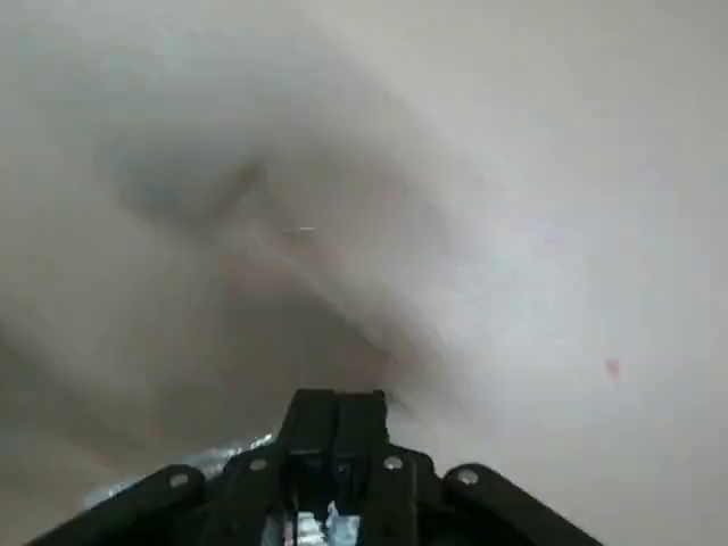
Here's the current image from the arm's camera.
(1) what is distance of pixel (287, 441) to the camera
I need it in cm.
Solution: 11.2 cm.
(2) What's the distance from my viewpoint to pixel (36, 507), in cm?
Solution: 17.7 cm.
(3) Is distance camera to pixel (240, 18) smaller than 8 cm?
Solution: No.
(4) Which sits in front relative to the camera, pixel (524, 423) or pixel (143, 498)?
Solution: Pixel (143, 498).
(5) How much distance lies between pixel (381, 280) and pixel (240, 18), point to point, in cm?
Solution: 10.2 cm.
